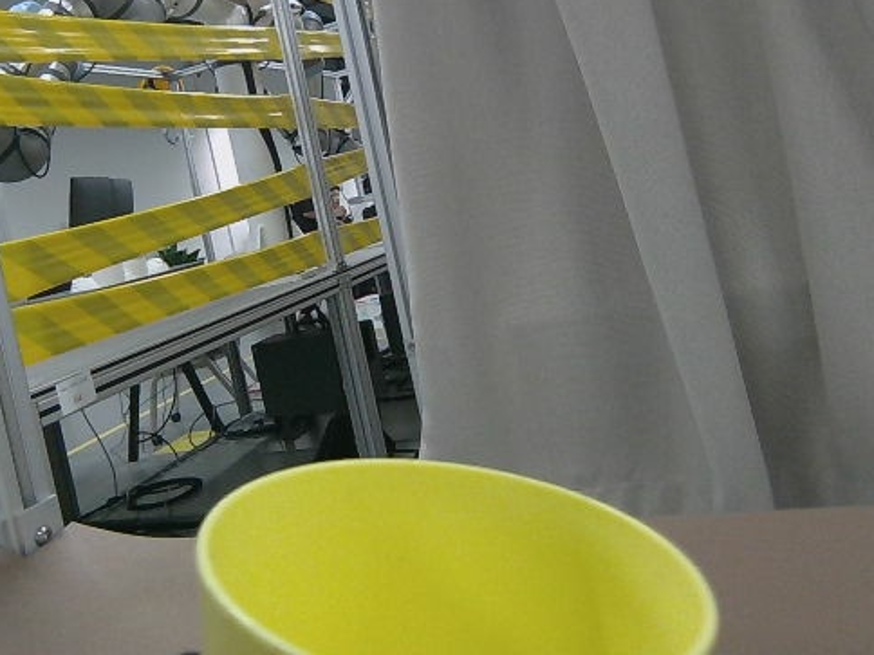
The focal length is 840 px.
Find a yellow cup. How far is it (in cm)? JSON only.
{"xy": [362, 556], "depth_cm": 17.1}
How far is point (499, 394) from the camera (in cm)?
89.8
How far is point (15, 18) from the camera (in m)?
1.364
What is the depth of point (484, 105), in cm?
89.5
